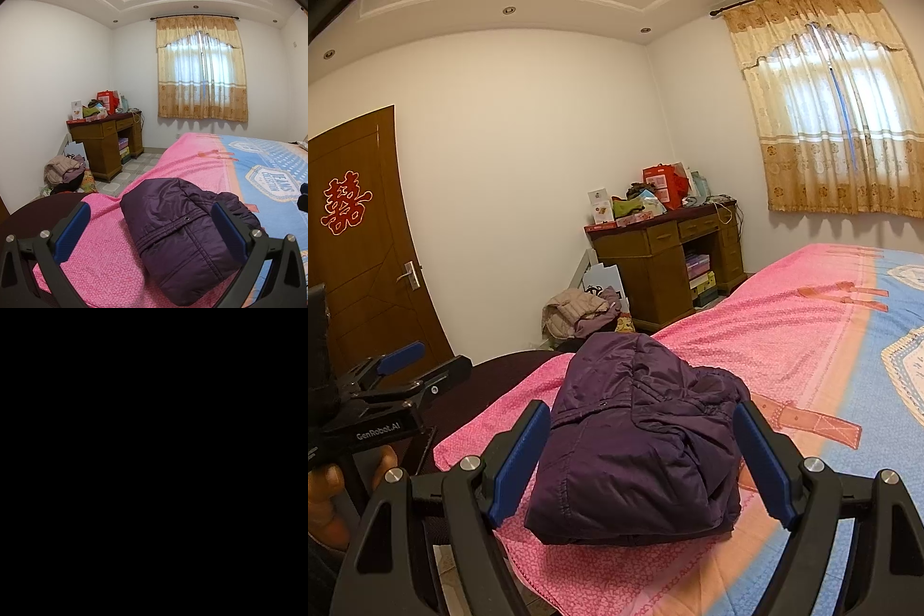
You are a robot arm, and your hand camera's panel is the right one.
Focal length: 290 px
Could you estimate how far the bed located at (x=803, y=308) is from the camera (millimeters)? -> The camera is 556mm from the bed located at (x=803, y=308).
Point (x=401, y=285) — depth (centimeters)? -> Estimated at 122.3cm.
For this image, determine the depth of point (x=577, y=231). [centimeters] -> That's 190.9cm.
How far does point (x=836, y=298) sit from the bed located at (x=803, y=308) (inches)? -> I get 4.7in.
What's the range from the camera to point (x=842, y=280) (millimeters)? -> Roughly 657mm from the viewpoint.
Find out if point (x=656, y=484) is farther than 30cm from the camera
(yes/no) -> no
